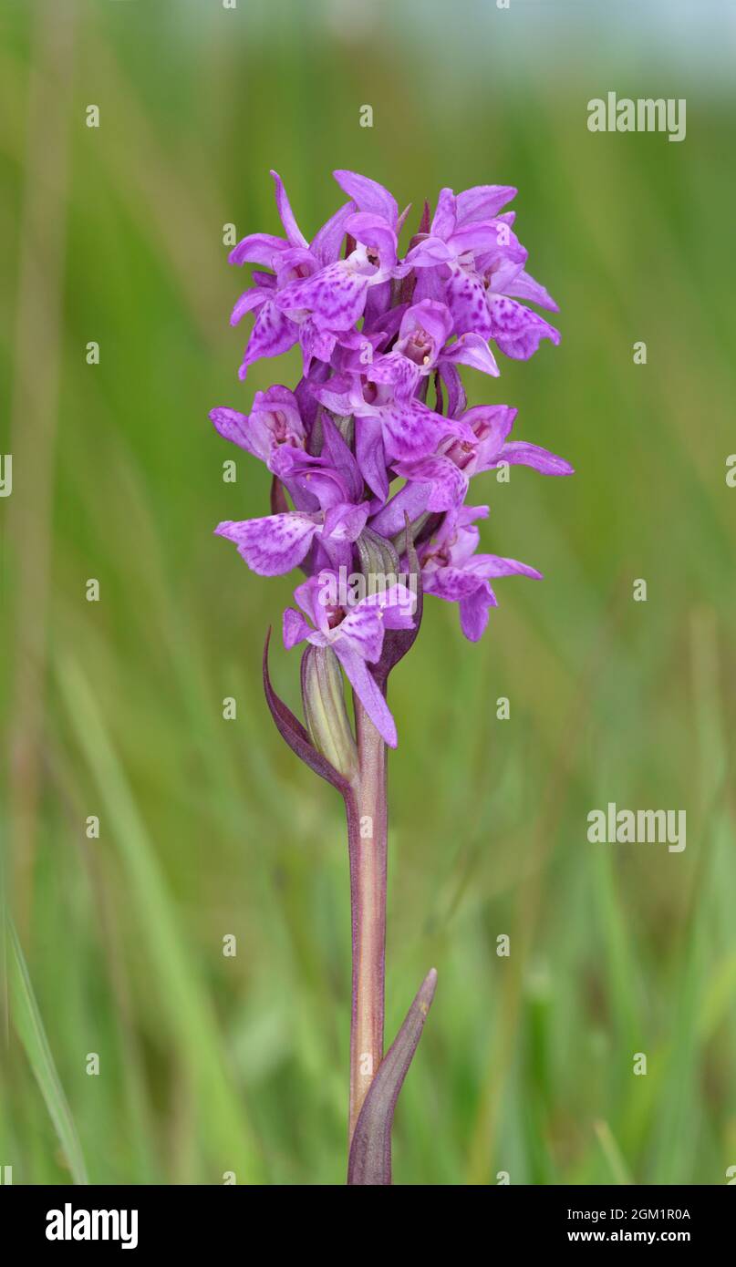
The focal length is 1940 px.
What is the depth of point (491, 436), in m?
0.242
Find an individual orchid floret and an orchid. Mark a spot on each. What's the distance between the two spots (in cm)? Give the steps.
Individual orchid floret: pixel (283, 275), depth ~ 24.0 cm
Orchid: pixel (378, 504), depth ~ 23.2 cm
Difference in the image plane ~ 3.1 cm
Depth difference = 24.0 - 23.2 = 0.8 cm
Distance = sqrt(difference in the image plane**2 + depth difference**2) = sqrt(3.1**2 + 0.8**2) = 3.2 cm
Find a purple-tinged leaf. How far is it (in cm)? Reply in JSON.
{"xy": [385, 1097], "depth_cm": 21.6}
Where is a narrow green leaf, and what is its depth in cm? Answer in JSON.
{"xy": [42, 1058], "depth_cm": 24.1}
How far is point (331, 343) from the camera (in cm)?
22.4
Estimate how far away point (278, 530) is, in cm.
23.3
